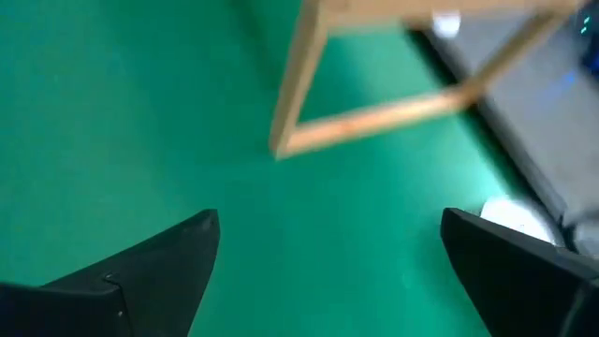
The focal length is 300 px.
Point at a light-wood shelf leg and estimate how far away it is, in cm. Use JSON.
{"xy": [309, 42], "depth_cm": 16.4}
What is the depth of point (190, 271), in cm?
8.4
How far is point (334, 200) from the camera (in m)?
0.283
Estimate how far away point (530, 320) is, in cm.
7.0
